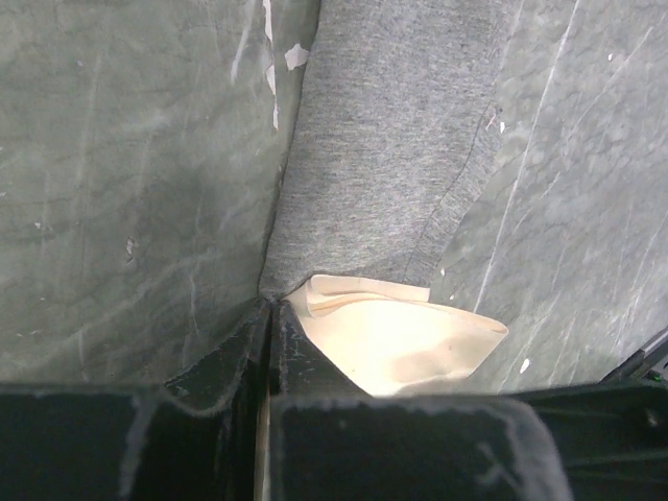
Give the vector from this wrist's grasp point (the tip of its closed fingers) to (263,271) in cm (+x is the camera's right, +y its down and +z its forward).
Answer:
(-0.3, -1.1, -0.1)

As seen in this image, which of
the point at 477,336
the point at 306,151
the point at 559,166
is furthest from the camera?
the point at 559,166

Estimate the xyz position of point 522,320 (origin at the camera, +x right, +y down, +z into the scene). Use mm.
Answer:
(110, 41, 275)

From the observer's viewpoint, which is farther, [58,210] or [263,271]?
[263,271]

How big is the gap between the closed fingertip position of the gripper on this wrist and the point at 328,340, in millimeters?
31

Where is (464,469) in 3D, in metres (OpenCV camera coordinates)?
(0.009, 0.015, 0.032)

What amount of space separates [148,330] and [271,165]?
0.062 meters

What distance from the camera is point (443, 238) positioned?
0.196m

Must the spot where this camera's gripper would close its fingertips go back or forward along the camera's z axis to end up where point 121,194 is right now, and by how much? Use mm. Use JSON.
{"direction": "back", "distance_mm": 36}

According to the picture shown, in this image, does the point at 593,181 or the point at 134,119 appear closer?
the point at 134,119

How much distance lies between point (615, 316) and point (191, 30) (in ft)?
1.254

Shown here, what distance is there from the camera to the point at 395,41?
14.5cm

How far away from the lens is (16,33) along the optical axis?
89 millimetres

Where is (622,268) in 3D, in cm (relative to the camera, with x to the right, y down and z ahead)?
(21.3, 1.4, 35.4)

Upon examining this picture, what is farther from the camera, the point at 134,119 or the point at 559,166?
the point at 559,166

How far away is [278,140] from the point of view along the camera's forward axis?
0.138 m

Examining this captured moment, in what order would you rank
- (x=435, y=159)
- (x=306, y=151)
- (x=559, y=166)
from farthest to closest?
(x=559, y=166), (x=435, y=159), (x=306, y=151)

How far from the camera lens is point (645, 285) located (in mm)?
400

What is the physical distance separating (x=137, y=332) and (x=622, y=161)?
1.003ft

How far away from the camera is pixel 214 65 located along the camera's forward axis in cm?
11.9

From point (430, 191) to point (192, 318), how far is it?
0.101 meters

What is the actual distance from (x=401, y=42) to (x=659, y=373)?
18.54 inches

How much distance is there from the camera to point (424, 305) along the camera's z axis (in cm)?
19.7

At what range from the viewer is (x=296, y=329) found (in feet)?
0.368

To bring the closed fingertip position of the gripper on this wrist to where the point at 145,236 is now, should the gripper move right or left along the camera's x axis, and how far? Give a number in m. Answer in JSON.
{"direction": "left", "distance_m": 0.031}

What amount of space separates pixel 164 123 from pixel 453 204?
0.122 m

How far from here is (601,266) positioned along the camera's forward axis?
328 mm
